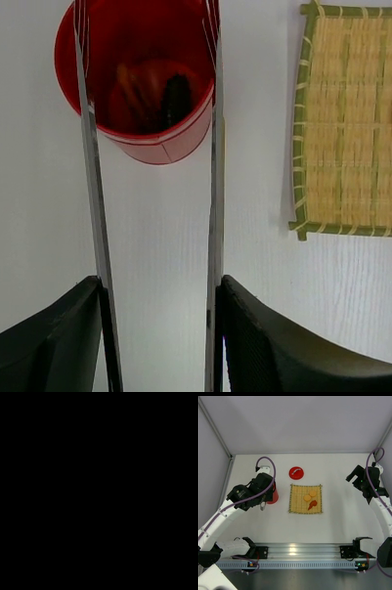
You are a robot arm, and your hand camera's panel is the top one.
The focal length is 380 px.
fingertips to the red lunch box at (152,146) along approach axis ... 14.2 centimetres.
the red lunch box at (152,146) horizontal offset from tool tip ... 0.6 centimetres left.
